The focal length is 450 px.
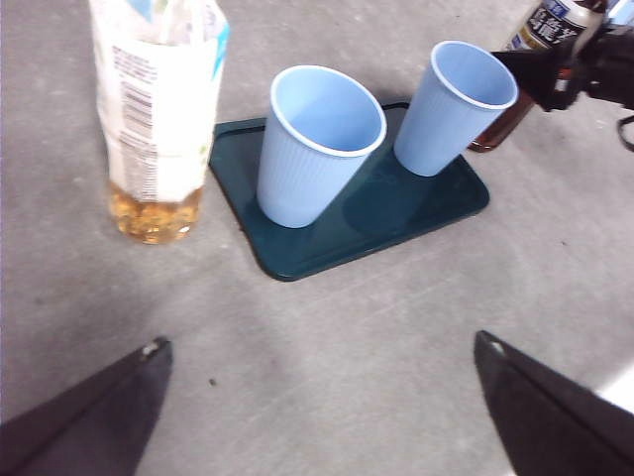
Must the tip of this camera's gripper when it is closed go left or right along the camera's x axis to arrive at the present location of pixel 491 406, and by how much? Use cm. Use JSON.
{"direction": "right", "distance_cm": 4.0}

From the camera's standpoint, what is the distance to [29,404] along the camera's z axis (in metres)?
0.261

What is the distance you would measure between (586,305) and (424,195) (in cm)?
19.4

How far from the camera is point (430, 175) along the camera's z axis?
46.9 centimetres

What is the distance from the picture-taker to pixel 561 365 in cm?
40.1

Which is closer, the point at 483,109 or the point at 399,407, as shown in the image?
the point at 399,407

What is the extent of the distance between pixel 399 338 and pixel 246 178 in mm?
186

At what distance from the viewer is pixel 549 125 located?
60.6 cm

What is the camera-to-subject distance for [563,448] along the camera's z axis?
8.4 cm

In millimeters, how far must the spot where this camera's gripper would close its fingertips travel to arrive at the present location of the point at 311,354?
217

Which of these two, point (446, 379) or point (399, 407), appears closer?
point (399, 407)

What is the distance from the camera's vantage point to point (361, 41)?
0.565 metres

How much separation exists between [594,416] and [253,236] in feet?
0.992

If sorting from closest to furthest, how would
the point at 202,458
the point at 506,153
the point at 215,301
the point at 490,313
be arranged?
the point at 202,458 < the point at 215,301 < the point at 490,313 < the point at 506,153

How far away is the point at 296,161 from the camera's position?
302 millimetres

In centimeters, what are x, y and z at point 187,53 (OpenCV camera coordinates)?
(-6.2, -8.4, 20.6)

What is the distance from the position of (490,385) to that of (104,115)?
23.3 cm

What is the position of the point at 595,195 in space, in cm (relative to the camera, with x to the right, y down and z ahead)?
(33.3, -5.2, 55.5)

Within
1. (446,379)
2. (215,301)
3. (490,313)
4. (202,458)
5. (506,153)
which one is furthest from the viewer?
(506,153)

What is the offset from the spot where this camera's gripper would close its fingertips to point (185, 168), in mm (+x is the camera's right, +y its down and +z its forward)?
(-85, -72, 151)

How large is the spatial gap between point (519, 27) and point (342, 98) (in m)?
0.216

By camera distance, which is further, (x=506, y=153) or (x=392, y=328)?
(x=506, y=153)

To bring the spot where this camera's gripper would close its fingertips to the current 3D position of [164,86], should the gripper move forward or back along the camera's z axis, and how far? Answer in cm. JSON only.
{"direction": "forward", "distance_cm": 9.3}

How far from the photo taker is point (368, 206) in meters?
0.421

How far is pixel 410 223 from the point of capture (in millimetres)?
426

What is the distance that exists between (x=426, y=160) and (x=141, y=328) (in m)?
0.299

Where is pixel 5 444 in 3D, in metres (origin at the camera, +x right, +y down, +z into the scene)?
(-0.052, 0.034, 0.073)
